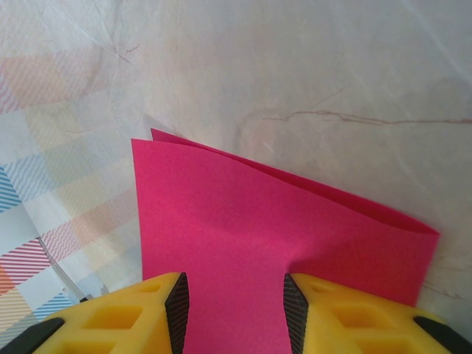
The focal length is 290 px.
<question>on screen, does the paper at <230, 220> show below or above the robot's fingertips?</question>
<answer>The paper at <230, 220> appears above the robot's fingertips in the 2D image.</answer>
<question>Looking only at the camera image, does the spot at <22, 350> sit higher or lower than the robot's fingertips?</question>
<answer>In the camera image, the spot at <22, 350> appears lower than the robot's fingertips.</answer>
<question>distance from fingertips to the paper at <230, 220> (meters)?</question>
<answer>0.021 meters in a straight line.</answer>
